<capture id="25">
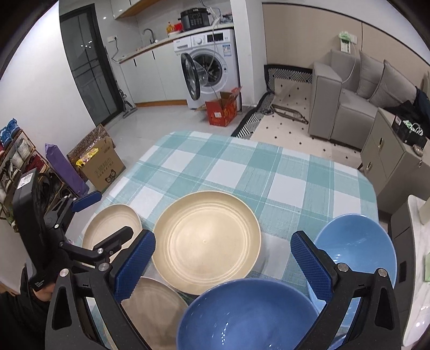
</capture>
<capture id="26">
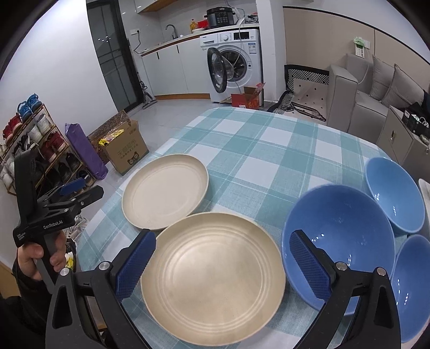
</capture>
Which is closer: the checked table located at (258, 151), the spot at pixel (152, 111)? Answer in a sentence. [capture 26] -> That would be the checked table located at (258, 151).
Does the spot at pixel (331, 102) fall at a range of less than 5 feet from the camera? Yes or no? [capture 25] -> yes
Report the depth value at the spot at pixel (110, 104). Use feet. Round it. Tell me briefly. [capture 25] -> Roughly 6 feet.
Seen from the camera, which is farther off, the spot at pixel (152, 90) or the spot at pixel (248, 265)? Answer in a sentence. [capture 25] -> The spot at pixel (152, 90) is farther.
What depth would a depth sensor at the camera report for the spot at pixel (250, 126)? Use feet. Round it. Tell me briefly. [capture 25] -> Roughly 4 feet.
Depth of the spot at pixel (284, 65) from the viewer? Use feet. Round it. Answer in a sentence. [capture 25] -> That's 4 feet.
